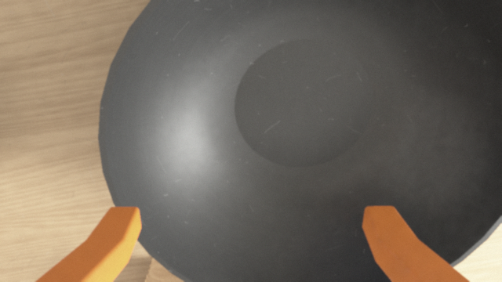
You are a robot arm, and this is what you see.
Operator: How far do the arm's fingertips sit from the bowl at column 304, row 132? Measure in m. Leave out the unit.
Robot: 0.120
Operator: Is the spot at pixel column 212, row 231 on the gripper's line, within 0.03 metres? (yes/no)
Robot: No.
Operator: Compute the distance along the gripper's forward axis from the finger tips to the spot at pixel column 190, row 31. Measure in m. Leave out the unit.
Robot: 0.087
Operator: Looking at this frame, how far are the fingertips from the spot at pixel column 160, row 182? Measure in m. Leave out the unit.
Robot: 0.099
